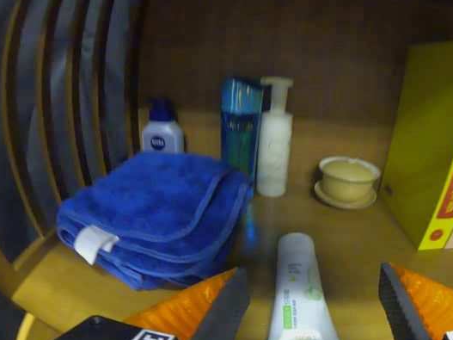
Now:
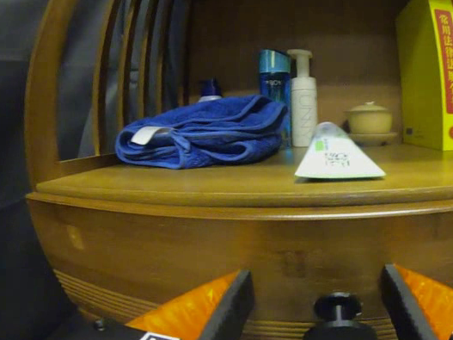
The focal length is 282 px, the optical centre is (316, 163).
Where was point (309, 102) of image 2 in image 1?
[280, 150]
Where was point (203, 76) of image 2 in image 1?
[153, 90]
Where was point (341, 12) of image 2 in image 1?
[344, 23]
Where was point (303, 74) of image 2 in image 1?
[278, 111]
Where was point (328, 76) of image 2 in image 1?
[308, 109]
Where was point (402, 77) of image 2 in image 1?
[398, 125]
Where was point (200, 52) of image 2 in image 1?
[152, 55]
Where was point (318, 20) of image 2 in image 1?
[310, 30]
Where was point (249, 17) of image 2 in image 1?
[220, 13]
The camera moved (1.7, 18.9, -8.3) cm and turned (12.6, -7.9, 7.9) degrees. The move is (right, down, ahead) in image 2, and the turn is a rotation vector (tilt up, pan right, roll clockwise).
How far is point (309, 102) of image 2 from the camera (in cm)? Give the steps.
Match in image 1: (280, 150)
Lens distortion: too large to triangulate
Depth ~ 47.8 cm
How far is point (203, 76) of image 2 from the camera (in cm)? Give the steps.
Match in image 1: (153, 90)
Lens distortion: too large to triangulate
Depth ~ 51.6 cm
